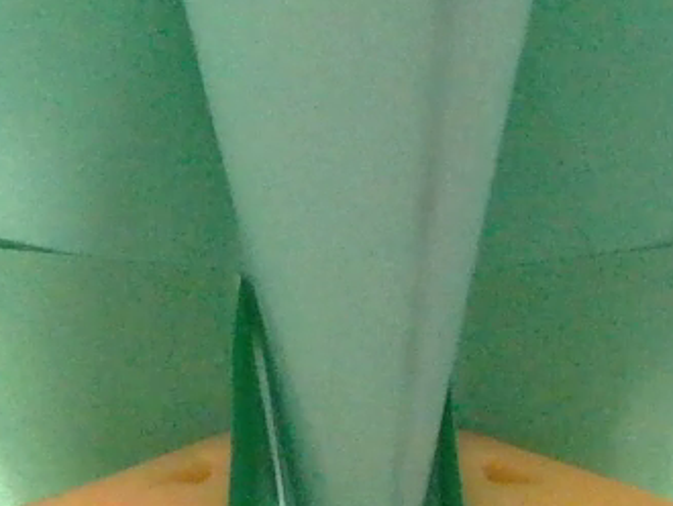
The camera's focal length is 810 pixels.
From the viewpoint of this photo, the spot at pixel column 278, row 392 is 8.3 centimetres away.
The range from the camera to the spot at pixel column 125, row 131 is 7.7 centimetres.
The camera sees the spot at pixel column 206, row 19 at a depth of 6.8 centimetres.
